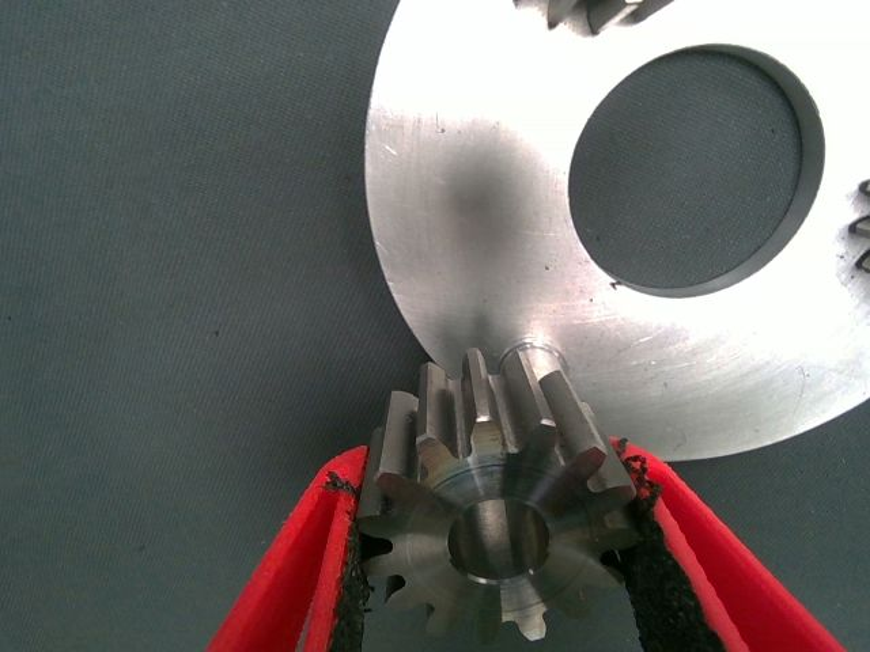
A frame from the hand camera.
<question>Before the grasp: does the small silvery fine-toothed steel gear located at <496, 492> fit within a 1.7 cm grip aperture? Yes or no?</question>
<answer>no</answer>
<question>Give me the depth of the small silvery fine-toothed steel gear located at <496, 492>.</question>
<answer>about 7.6 cm</answer>
